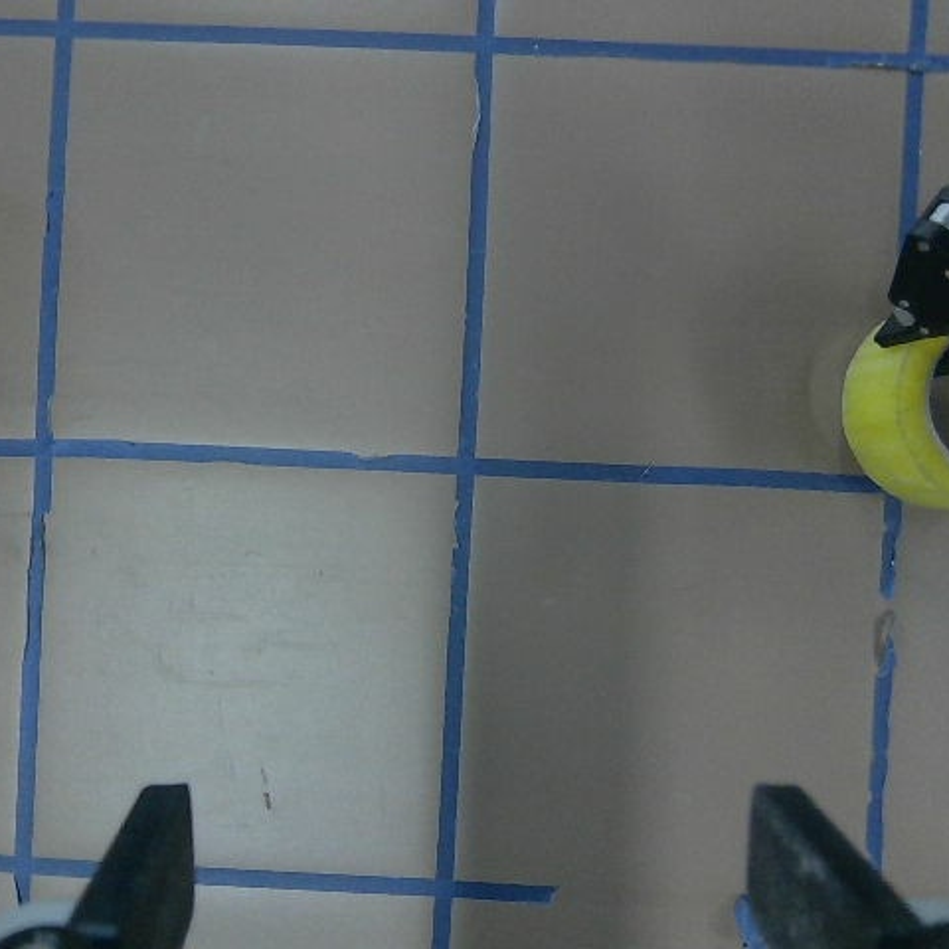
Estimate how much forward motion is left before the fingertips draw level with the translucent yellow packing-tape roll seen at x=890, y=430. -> The translucent yellow packing-tape roll seen at x=890, y=430: 29.9 cm.
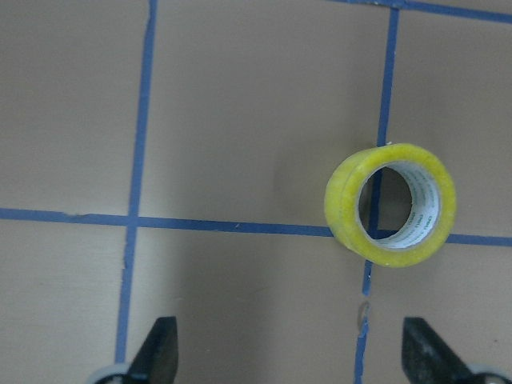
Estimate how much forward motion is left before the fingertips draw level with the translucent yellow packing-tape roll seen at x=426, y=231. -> The translucent yellow packing-tape roll seen at x=426, y=231: 18.9 cm.
